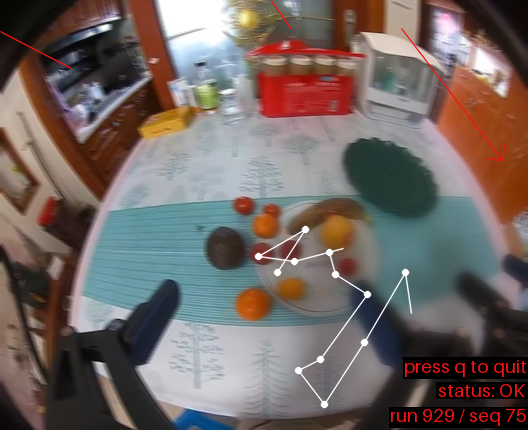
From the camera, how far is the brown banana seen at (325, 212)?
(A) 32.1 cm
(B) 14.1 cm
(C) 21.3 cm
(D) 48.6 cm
(A) 32.1 cm
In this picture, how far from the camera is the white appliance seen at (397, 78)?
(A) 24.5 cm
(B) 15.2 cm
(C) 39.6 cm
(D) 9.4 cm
(C) 39.6 cm
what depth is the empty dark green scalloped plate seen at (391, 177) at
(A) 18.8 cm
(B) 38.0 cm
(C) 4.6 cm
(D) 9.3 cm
(B) 38.0 cm
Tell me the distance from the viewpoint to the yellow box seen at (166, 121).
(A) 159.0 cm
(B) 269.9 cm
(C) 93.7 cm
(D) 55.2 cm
(D) 55.2 cm
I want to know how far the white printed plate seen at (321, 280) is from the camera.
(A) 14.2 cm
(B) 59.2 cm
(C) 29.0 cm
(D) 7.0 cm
(C) 29.0 cm
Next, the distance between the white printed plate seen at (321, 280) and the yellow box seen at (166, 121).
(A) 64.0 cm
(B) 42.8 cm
(A) 64.0 cm
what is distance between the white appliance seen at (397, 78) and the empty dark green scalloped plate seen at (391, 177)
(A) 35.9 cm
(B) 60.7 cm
(A) 35.9 cm
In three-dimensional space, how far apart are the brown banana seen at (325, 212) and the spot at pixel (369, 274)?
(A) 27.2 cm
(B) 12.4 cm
(B) 12.4 cm
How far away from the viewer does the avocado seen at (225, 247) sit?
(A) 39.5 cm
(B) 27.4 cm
(B) 27.4 cm
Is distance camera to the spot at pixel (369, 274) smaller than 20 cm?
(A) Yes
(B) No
(B) No
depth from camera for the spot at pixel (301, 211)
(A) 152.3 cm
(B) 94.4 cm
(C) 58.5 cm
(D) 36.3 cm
(D) 36.3 cm
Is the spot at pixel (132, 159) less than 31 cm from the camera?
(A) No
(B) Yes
(A) No
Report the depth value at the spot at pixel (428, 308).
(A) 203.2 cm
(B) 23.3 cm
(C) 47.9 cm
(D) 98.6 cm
(B) 23.3 cm
